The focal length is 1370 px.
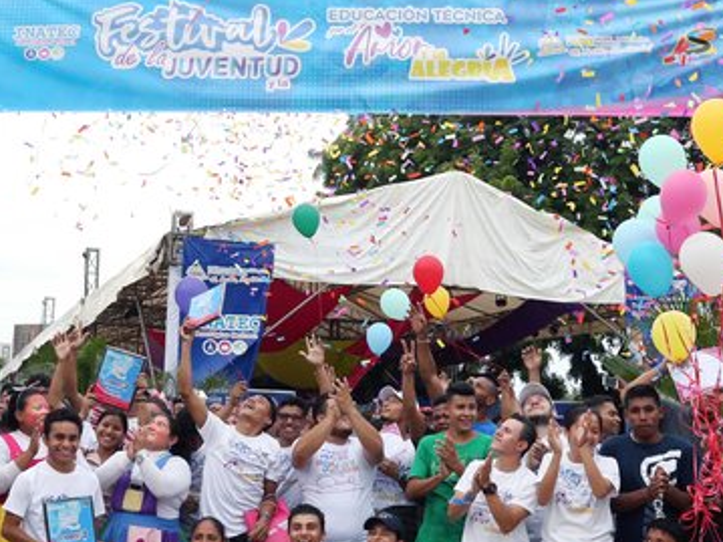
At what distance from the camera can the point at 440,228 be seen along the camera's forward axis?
36.4ft

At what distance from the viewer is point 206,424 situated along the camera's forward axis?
686 centimetres

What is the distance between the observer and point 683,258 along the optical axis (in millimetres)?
6178

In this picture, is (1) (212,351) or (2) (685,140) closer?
(1) (212,351)

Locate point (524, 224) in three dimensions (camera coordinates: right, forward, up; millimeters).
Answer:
(1354, 11380, 385)

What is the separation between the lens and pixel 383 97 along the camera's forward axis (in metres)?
9.18

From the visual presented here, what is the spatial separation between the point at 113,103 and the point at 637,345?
4234 mm

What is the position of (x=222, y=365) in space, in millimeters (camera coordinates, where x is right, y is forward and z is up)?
(-1052, 10320, -716)

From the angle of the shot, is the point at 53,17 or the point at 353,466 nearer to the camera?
the point at 353,466

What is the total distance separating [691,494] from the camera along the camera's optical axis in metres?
6.40

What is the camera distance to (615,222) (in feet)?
60.4

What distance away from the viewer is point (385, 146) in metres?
18.1

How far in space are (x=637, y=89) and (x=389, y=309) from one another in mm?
2768

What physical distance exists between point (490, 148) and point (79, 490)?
43.0 ft

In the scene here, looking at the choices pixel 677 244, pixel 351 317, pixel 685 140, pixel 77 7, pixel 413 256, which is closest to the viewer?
pixel 677 244

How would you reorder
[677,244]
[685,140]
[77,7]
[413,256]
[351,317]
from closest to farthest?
1. [677,244]
2. [77,7]
3. [413,256]
4. [685,140]
5. [351,317]

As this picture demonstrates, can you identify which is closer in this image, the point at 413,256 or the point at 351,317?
the point at 413,256

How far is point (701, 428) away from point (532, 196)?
11646 millimetres

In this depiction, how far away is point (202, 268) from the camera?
10470 mm

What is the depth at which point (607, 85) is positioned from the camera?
9.16 m

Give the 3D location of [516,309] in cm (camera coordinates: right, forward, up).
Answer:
(180, 1588, -44)

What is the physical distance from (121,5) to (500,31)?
2.55m

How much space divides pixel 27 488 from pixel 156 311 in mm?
9625
